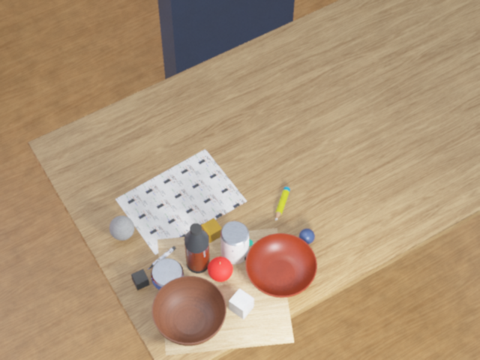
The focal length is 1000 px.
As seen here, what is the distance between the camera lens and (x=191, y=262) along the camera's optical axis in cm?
258.0

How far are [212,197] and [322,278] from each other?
0.384 meters

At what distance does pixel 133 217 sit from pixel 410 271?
135.2cm

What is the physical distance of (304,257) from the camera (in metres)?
2.633

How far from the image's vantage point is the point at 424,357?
3499 millimetres

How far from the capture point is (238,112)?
291.2 cm

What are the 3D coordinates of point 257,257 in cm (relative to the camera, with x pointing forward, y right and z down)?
(263.3, 4.7, 20.5)

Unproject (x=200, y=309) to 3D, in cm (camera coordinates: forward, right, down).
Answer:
(256.8, -10.2, 33.4)

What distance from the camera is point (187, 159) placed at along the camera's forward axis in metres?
2.822

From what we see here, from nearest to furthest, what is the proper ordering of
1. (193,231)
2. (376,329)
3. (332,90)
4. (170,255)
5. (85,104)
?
(193,231) < (170,255) < (332,90) < (376,329) < (85,104)

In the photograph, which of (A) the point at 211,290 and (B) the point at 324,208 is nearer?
(A) the point at 211,290

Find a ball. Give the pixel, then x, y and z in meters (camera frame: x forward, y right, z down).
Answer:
(121, 228), at (2.630, -0.312, 0.128)

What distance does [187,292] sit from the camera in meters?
2.572

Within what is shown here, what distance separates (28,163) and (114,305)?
0.723 m

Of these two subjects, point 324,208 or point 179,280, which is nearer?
point 179,280

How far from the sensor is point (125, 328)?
3553 millimetres

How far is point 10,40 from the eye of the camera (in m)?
4.264

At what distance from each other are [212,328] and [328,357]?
107.2cm
